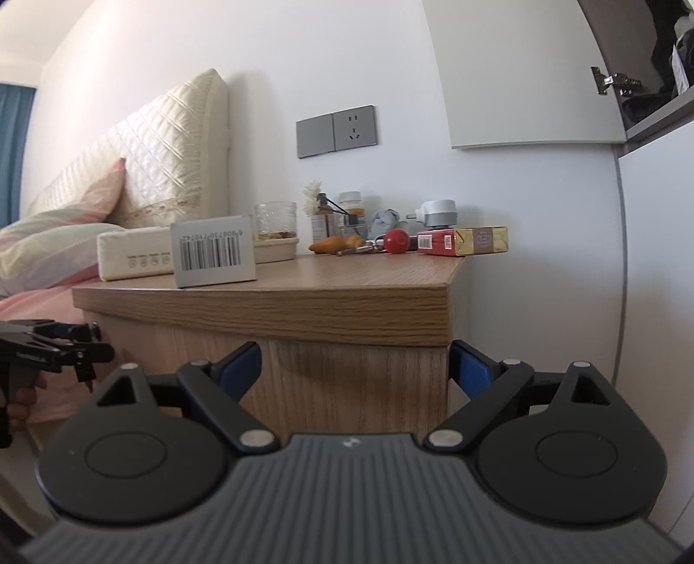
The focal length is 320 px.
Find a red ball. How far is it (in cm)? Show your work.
Position in the image: (397, 241)
Edges: (383, 241), (410, 241)
Apparent span = 410 - 383 = 27 px
Actual span ≈ 3.0 cm
Distance = focal length · actual span / apparent span = 320 · 3.0 / 27 = 35.6 cm
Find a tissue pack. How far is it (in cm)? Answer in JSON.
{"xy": [135, 254], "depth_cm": 32.0}
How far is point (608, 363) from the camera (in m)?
0.474
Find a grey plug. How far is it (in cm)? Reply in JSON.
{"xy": [437, 212], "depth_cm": 50.7}
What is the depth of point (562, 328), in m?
0.509
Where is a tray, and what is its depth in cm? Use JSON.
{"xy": [276, 251], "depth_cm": 43.5}
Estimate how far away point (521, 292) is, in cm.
53.4
